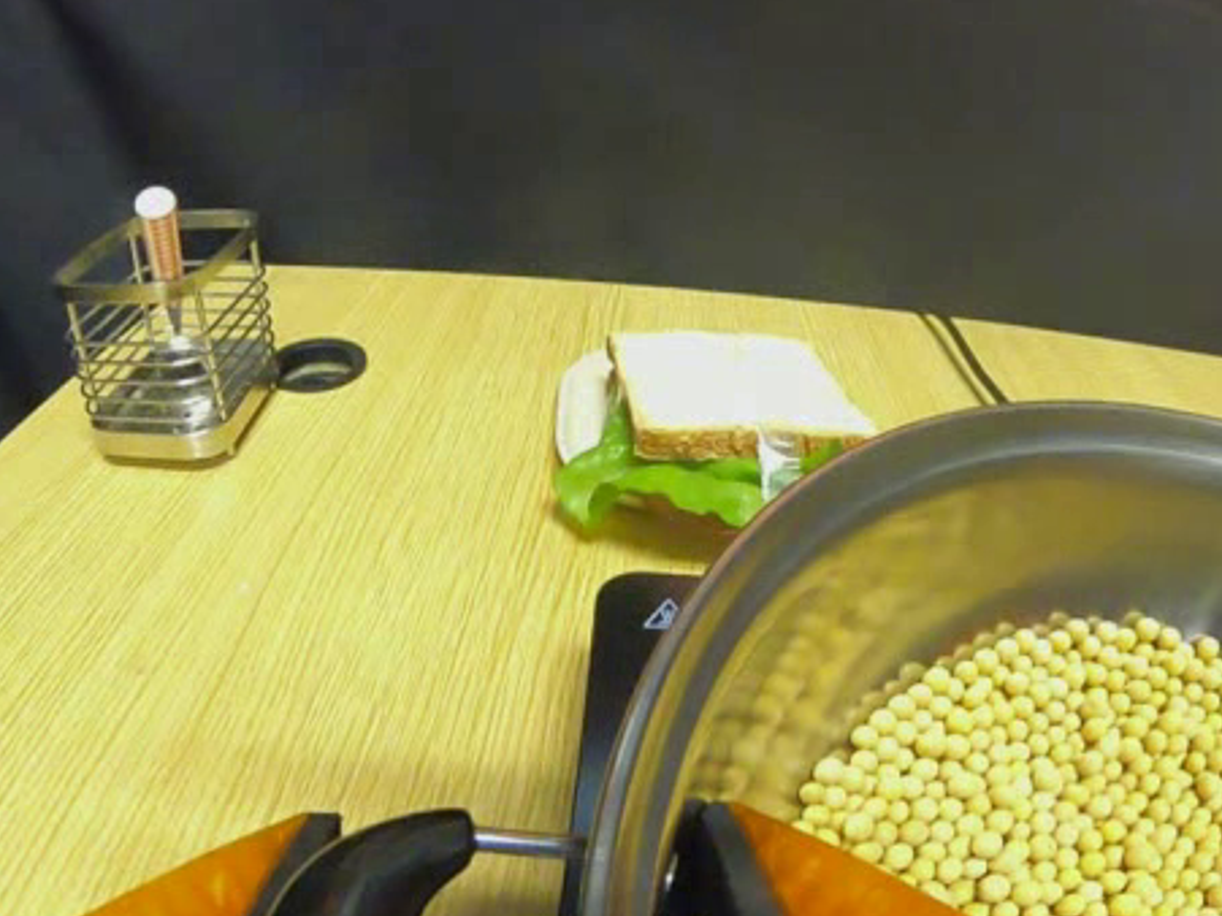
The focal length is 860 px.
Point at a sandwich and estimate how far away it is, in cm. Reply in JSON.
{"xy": [705, 418], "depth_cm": 32.0}
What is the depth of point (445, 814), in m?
0.132
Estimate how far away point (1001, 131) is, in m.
0.454
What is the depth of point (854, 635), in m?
0.184
